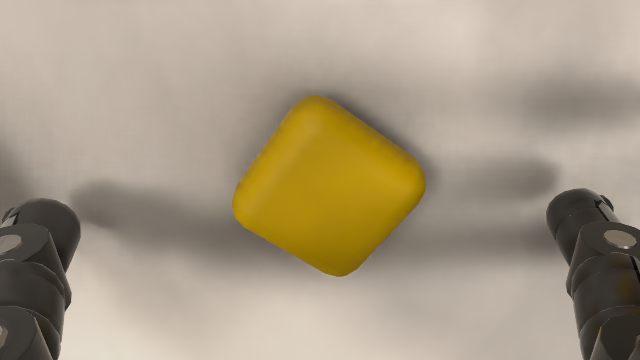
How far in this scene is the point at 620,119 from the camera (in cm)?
14.1

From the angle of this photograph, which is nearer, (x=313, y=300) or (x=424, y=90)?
(x=424, y=90)

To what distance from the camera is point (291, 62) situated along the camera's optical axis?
13.4 centimetres

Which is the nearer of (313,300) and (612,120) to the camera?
(612,120)

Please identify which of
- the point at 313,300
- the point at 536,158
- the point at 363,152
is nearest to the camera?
the point at 363,152

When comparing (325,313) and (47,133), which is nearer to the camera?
(47,133)

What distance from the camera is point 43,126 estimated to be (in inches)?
5.61

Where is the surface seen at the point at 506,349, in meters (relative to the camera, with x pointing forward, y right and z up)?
(0.184, 0.072, -0.065)

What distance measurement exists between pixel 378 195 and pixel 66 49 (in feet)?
0.311

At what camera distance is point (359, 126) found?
0.128 metres

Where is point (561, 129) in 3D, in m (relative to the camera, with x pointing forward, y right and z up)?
(0.143, 0.072, 0.015)

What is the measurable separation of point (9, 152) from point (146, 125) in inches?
1.75

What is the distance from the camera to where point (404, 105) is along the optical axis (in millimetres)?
139

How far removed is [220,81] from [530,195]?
0.102 m

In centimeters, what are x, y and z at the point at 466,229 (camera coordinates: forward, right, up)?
(15.9, 4.9, -1.6)

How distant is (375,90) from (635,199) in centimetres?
9.2

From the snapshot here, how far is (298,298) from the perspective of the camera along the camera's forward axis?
17.3 centimetres

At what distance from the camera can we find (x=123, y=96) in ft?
0.454

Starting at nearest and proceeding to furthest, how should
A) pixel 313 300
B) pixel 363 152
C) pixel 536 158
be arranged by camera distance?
pixel 363 152 → pixel 536 158 → pixel 313 300

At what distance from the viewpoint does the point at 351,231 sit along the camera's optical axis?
5.34 inches

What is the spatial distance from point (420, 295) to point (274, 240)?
0.064m

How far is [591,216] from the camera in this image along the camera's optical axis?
11.8cm

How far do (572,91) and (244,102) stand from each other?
0.309ft
